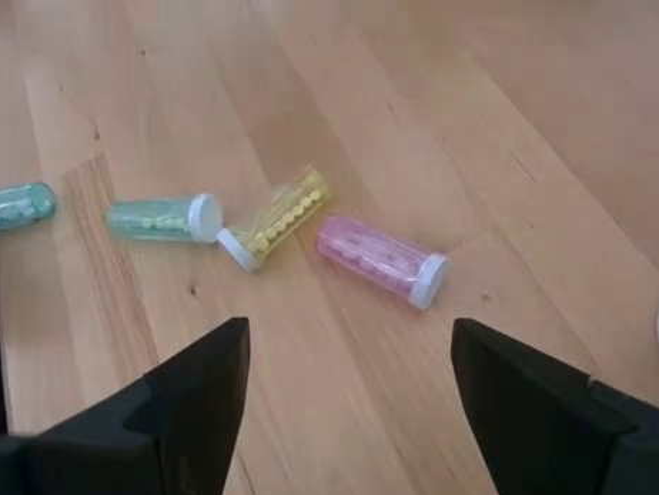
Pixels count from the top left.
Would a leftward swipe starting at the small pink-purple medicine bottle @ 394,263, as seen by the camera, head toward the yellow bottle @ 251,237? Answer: yes
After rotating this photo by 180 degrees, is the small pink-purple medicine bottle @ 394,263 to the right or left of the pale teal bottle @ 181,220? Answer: left
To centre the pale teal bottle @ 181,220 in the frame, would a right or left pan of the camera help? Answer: left
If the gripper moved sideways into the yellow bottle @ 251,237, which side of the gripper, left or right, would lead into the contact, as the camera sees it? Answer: left
